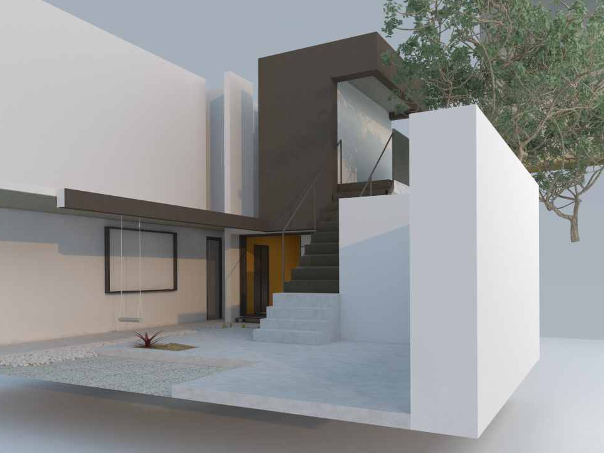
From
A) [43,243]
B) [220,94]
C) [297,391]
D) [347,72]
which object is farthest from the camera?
[220,94]

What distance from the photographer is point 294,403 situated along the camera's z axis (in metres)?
4.54

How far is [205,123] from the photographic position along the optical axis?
13.6m

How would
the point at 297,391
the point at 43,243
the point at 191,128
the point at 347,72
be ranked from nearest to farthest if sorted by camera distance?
the point at 297,391 → the point at 43,243 → the point at 347,72 → the point at 191,128

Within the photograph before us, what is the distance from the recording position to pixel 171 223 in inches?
462

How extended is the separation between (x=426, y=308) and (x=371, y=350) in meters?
3.62

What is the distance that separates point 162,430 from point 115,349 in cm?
192

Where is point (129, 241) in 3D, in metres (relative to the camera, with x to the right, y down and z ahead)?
(-3.47, 0.31, 11.20)

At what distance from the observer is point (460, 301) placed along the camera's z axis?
397cm

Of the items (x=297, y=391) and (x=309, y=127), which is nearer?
(x=297, y=391)

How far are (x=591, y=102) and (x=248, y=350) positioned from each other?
32.9 ft

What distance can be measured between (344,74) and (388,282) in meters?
4.91

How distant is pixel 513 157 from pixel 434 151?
1.90 metres

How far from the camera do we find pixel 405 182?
39.2 feet

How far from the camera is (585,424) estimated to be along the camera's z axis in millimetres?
6500

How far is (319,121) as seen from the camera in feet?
38.2

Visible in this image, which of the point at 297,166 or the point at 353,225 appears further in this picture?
the point at 297,166

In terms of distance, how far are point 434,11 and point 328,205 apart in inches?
153

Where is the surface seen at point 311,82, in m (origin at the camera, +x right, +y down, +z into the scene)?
(0.19, -2.96, 11.80)

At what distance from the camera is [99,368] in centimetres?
678

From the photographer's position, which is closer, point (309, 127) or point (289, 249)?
point (309, 127)

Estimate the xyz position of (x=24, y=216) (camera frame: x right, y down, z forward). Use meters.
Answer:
(-4.59, -0.16, 9.22)

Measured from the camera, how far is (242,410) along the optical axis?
7180mm
